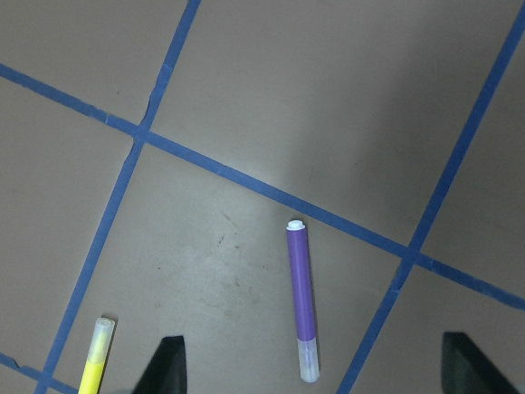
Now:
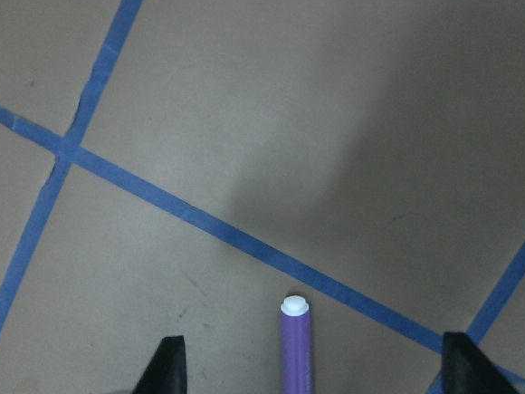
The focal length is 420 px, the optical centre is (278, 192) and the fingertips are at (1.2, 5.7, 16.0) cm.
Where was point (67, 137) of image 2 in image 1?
[141, 125]
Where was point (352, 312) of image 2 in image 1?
[334, 230]
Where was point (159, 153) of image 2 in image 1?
[201, 131]
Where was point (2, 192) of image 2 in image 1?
[98, 165]
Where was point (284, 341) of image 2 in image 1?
[290, 250]
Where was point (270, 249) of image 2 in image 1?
[277, 191]
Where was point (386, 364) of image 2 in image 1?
[360, 265]
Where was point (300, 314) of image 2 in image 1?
[298, 229]
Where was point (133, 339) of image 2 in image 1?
[188, 261]
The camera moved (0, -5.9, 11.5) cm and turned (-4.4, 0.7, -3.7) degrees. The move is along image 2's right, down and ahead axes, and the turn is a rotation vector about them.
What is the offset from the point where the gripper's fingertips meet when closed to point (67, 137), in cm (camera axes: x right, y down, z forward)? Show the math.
In image 1: (141, 125)
Lens distortion: small
Corrected for the turn = (141, 125) rotated by (4.4, -0.7, 3.7) degrees = (139, 82)
Disparity in x = 139 - 67 = 72 px
Pixels from centre = 139 - 278 = -139 px
Depth = (focal length * move right - pixels from centre * move ahead) / disparity = (420 * 0 - (-139) * 11.5) / 72 = (0 - (-1598.5)) / 72 = 1598.5 / 72 = 22.2 cm
Right of the camera = (x - centre x) * depth / focal length = (67 - 278) * 22.2 / 420 = -11.2 cm
Down from the camera = (y - centre y) * depth / focal length = (137 - 192) * 22.2 / 420 = -2.9 cm
From the fingertips = (right, down, depth) - fingertips = (-11.2, -2.9, 22.2) - (1.2, 5.7, 16.0) = (-12.4, -8.6, 6.2) cm
Between the fingers? no
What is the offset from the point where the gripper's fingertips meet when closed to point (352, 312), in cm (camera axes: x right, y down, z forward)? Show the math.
In image 1: (334, 230)
Lens distortion: small
Corrected for the turn = (334, 230) rotated by (4.4, -0.7, 3.7) degrees = (327, 201)
Disparity in y = 201 - 312 = -111 px
Pixels from centre = 201 - 192 = 9 px
Depth = (focal length * move down - pixels from centre * move ahead) / disparity = (420 * (-5.9) - 9 * 11.5) / (-111) = (-2478 - 103.5) / (-111) = -2581.5 / (-111) = 23.3 cm
Right of the camera = (x - centre x) * depth / focal length = (352 - 278) * 23.3 / 420 = 4.1 cm
Down from the camera = (y - centre y) * depth / focal length = (312 - 192) * 23.3 / 420 = 6.7 cm
From the fingertips = (right, down, depth) - fingertips = (4.1, 6.7, 23.3) - (1.2, 5.7, 16.0) = (2.9, 1.0, 7.3) cm
Between the fingers? no
